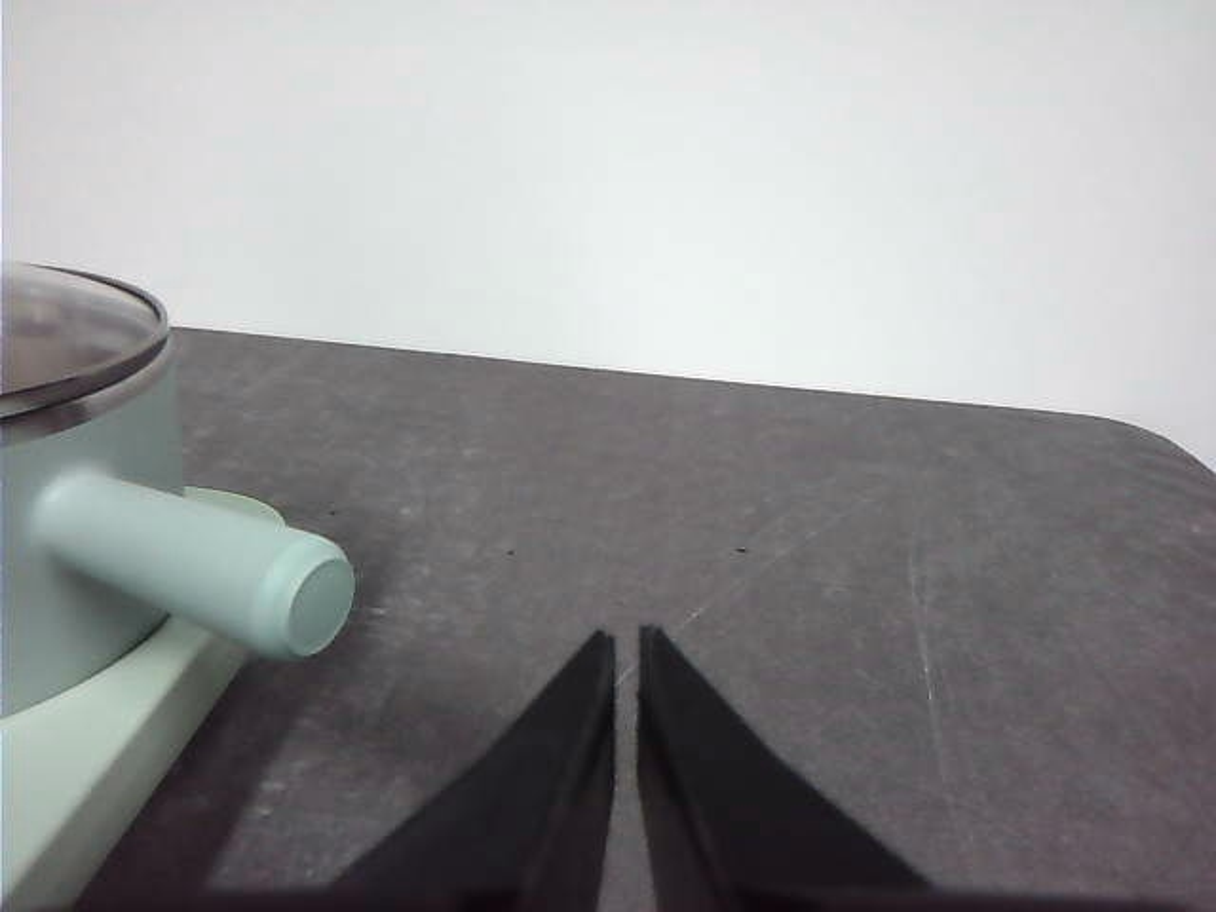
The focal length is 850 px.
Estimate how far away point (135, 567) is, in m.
0.214
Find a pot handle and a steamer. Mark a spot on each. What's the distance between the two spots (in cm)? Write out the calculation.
Pot handle: at (192, 559), depth ≈ 20.9 cm
Steamer: at (67, 513), depth ≈ 22.4 cm
Gap across the image ≈ 4.2 cm
Depth gap = 22.4 - 20.9 = 1.5 cm
Total distance = √(gap across the image² + depth gap²) = √(4.2² + 1.5²) = 4.5 cm
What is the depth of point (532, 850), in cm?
7.1
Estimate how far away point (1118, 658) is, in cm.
41.0
